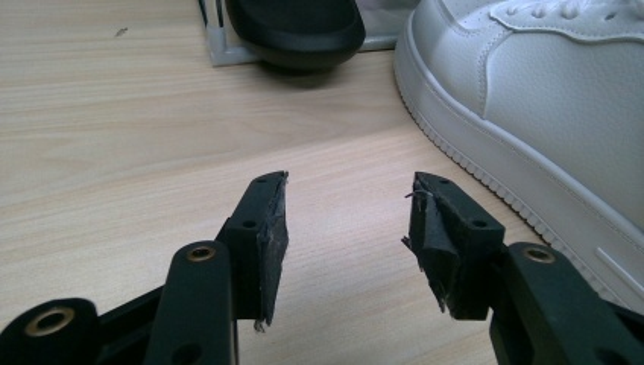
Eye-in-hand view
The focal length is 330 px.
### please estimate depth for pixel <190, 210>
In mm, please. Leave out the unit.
153

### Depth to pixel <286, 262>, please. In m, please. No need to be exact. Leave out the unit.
0.14

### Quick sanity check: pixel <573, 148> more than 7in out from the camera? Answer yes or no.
no

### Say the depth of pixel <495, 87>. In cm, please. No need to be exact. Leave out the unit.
16

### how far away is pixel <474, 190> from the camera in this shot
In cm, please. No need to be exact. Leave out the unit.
18

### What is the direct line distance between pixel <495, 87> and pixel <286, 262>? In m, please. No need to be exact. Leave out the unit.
0.13

